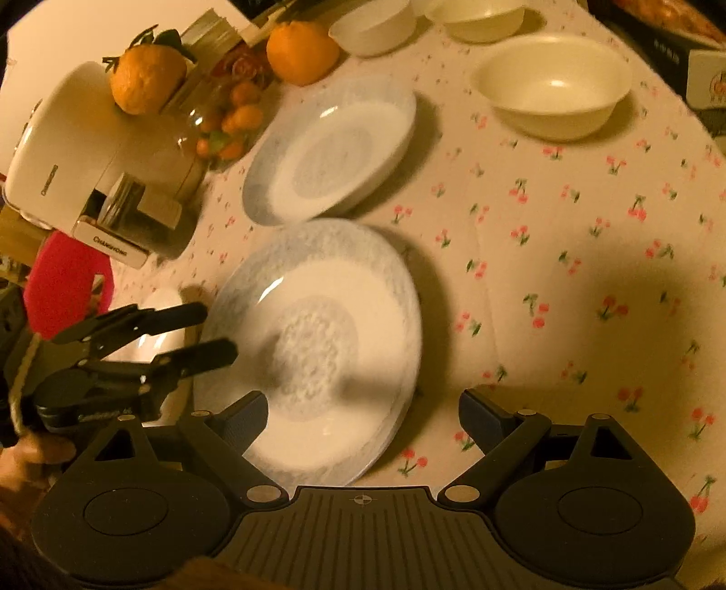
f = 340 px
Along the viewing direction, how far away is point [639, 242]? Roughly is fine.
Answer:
14 cm
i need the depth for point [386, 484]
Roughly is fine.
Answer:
16 cm
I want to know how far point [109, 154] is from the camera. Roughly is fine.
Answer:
31 cm
